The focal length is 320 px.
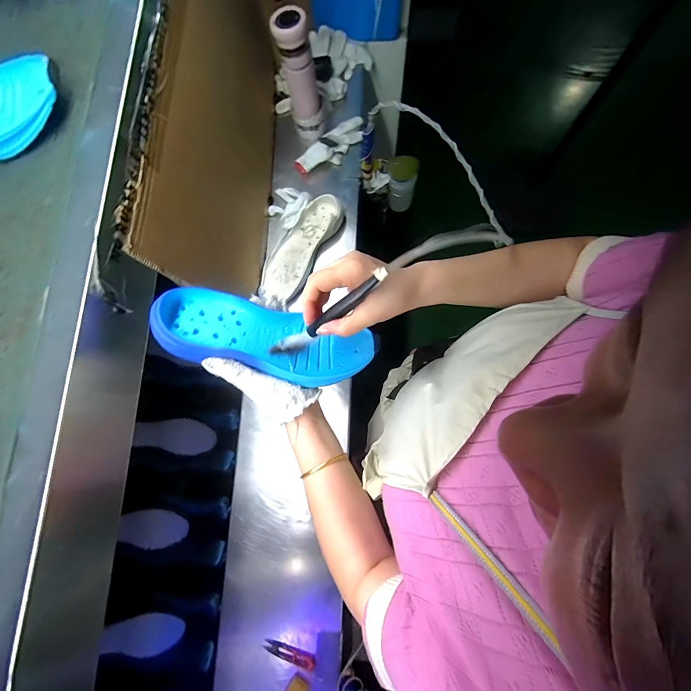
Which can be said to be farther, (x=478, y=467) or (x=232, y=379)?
(x=232, y=379)

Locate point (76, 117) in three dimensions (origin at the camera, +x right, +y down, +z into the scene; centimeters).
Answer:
(-29.4, -24.9, 35.0)

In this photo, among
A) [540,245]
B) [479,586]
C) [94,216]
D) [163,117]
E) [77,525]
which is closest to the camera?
[479,586]

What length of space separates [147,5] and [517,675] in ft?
2.237

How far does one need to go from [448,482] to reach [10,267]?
463 mm

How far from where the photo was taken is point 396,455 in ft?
0.988

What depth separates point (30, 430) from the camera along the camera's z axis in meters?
0.287

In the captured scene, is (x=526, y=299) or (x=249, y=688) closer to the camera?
(x=526, y=299)

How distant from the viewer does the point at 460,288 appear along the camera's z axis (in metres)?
0.340

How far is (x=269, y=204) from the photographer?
80.5cm

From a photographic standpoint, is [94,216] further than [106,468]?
No

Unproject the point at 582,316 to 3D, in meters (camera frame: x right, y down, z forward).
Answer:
(0.182, -0.022, 0.247)

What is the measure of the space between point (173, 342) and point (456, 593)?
1.059ft

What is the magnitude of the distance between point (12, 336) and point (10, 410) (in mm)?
70

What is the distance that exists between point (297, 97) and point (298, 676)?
119.1cm

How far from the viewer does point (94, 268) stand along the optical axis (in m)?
0.311

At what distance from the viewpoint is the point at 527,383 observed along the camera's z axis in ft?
0.818

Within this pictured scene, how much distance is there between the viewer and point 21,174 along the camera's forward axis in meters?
0.343

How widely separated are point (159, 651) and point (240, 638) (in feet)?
0.580

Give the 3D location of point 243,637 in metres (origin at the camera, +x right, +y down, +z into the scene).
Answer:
(-0.202, 0.578, 0.627)

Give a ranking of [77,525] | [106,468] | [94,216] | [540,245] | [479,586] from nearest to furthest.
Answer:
[479,586]
[94,216]
[540,245]
[77,525]
[106,468]

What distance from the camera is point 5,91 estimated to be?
33.8cm

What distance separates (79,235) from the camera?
31.6 centimetres
